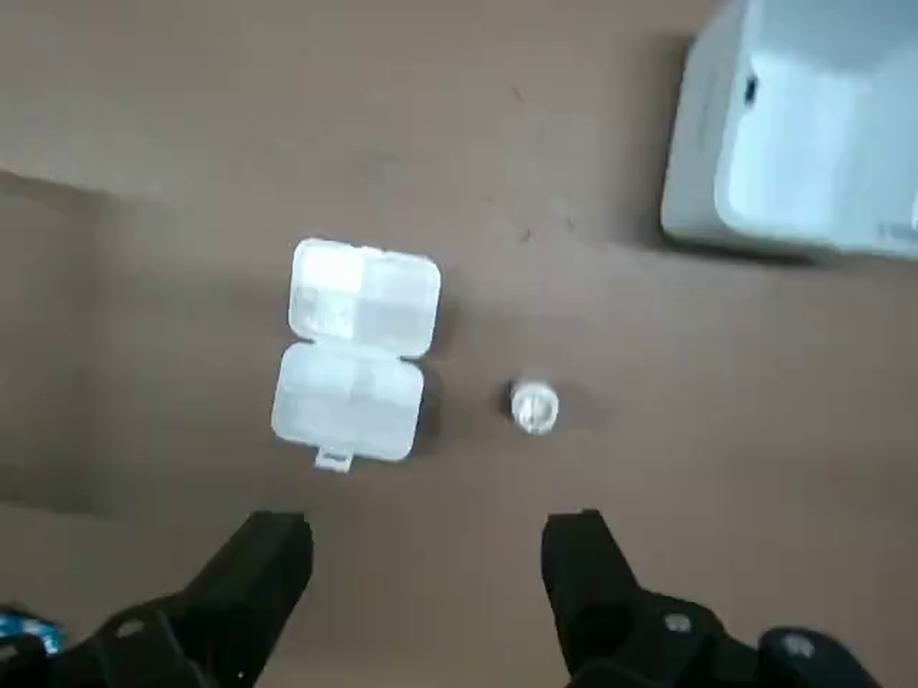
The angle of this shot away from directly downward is 8 deg.
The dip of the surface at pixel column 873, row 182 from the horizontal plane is 89 deg.
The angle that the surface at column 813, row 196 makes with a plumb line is 89 deg.
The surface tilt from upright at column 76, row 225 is 90 deg.
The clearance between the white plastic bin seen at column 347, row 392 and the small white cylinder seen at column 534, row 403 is 6.6 centimeters.
